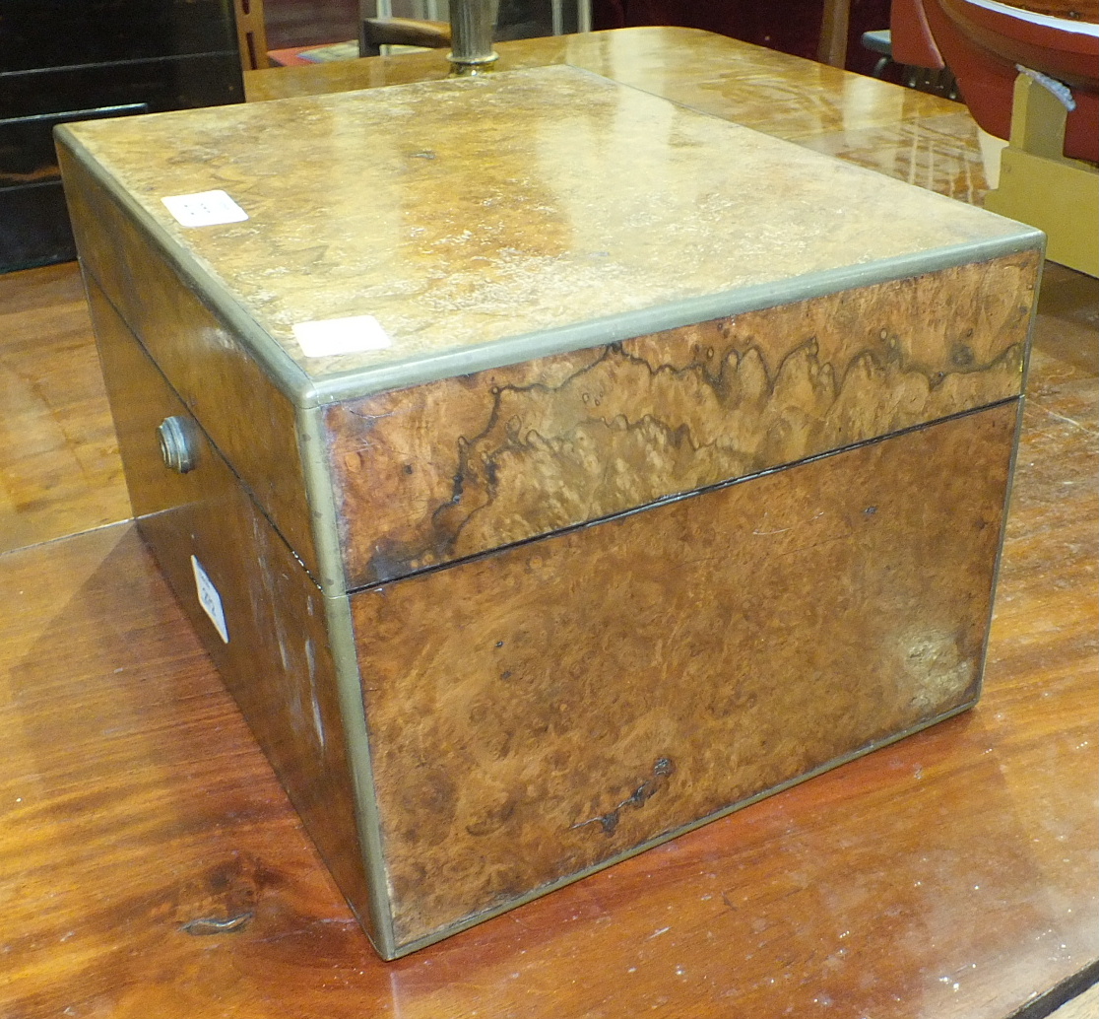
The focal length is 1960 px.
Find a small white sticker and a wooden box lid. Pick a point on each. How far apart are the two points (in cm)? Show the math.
Small white sticker: pixel (341, 336), depth ~ 69.4 cm
Wooden box lid: pixel (504, 225), depth ~ 80.8 cm
Offset across the image ~ 7.9 cm
Depth offset = 80.8 - 69.4 = 11.4 cm
Distance = sqrt(offset across the image**2 + depth offset**2) = sqrt(7.9**2 + 11.4**2) = 13.9 cm
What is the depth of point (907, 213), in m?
0.802
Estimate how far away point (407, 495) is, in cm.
68.6
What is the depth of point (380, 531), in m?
0.686
